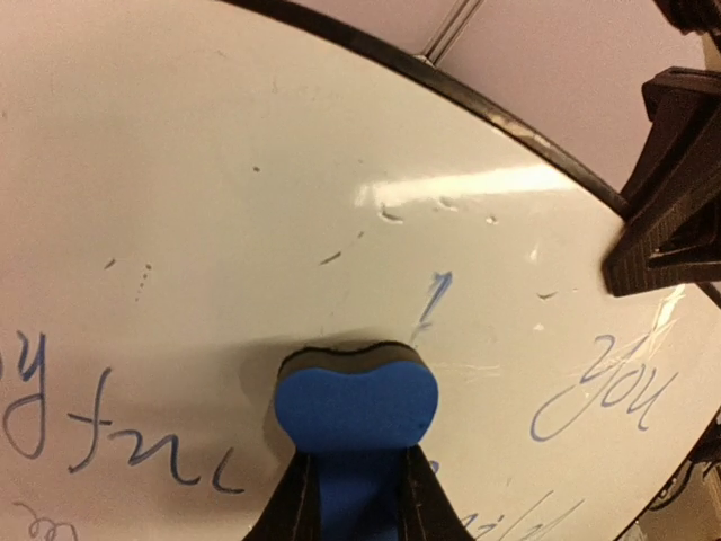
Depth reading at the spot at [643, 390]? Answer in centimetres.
12.7 centimeters
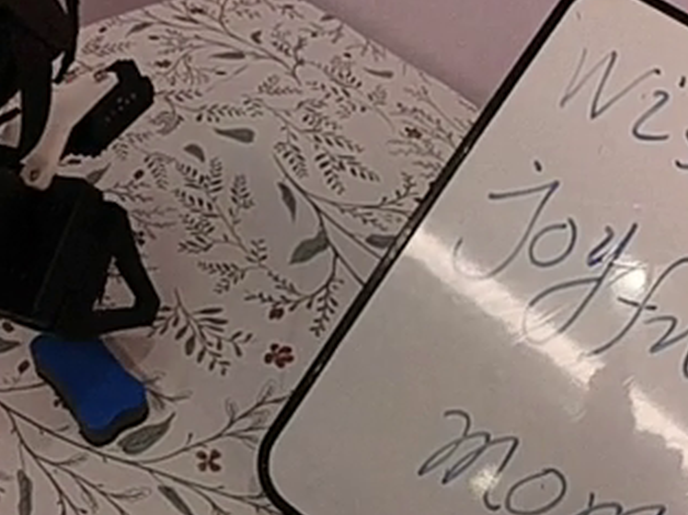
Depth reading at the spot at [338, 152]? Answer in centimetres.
56.8 centimeters
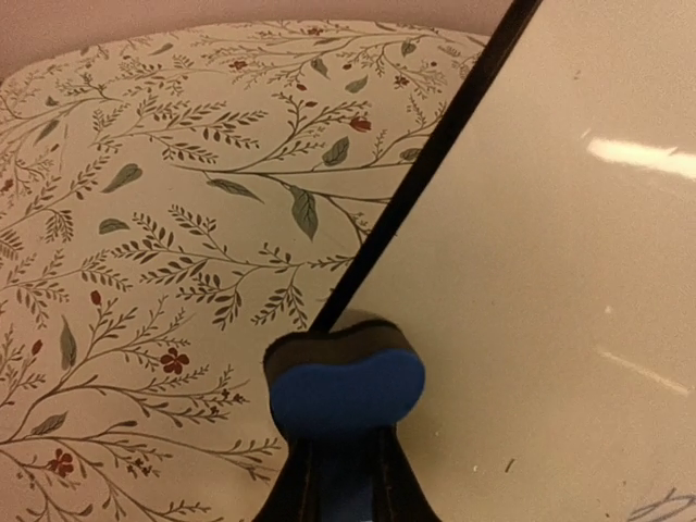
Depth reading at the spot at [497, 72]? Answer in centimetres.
7.9 centimeters
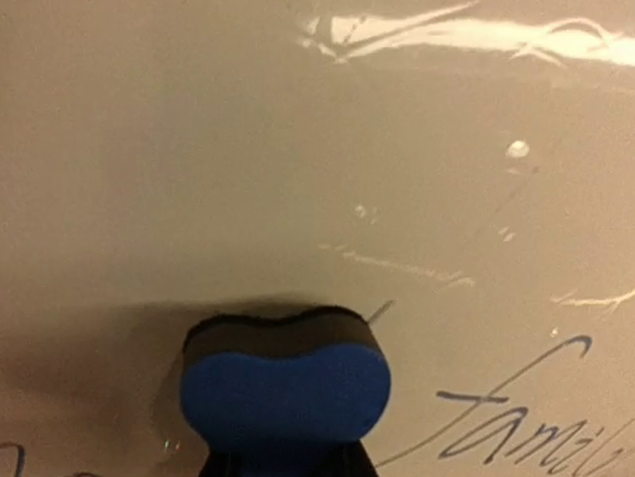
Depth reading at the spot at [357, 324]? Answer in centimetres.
9.1 centimeters
